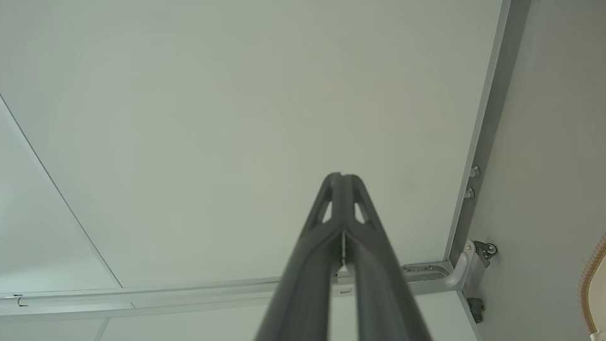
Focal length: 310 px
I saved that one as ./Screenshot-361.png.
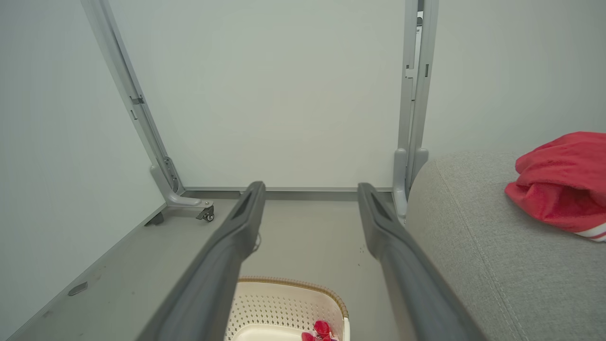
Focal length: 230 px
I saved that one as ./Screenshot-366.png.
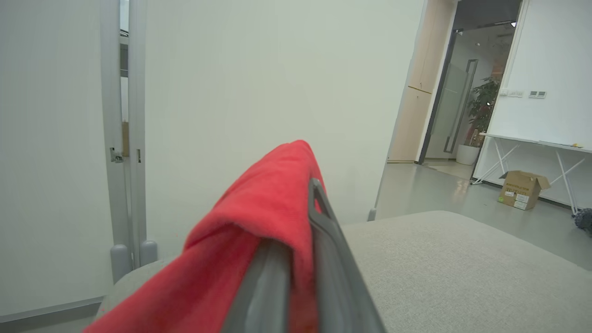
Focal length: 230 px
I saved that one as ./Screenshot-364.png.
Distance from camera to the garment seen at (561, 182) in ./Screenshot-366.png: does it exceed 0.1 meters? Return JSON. {"estimate": true}
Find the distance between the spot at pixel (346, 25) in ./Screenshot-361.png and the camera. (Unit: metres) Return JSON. {"estimate_m": 0.664}
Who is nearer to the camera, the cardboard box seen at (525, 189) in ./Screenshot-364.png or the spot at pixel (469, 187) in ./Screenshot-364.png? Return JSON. {"estimate": "cardboard box seen at (525, 189) in ./Screenshot-364.png"}
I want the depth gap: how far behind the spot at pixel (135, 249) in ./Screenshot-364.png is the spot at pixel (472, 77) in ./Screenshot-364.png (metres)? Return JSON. {"estimate_m": 3.017}
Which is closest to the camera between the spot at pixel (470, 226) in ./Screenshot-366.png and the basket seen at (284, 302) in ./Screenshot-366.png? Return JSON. {"estimate": "spot at pixel (470, 226) in ./Screenshot-366.png"}
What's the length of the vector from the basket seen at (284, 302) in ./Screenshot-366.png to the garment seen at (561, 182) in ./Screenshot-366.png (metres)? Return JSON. {"estimate_m": 0.499}
